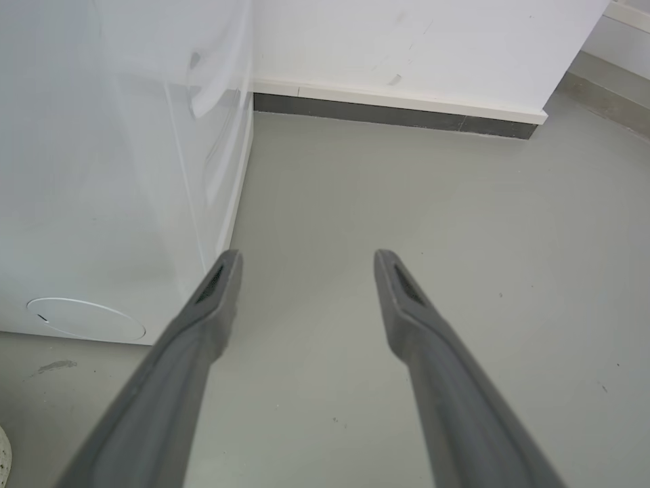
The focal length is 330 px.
Of the surface at x=125, y=409 and the surface at x=16, y=223, the lower depth value goes to the surface at x=125, y=409.
The camera sees the surface at x=151, y=25 at a depth of 16.3 centimetres.
Of the surface at x=279, y=125 and the washing machine at x=40, y=202, the one sitting further away is the surface at x=279, y=125.
